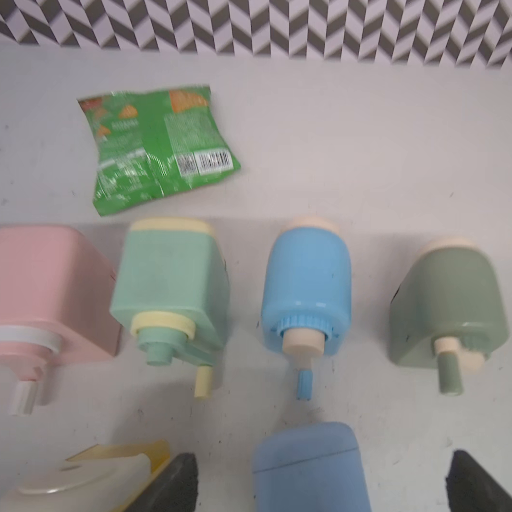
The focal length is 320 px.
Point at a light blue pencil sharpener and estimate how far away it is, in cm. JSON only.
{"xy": [308, 276], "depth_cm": 19.1}
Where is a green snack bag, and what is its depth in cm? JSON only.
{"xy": [164, 152], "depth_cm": 28.8}
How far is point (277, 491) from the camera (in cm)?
16.2
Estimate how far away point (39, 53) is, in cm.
40.6
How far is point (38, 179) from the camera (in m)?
0.312
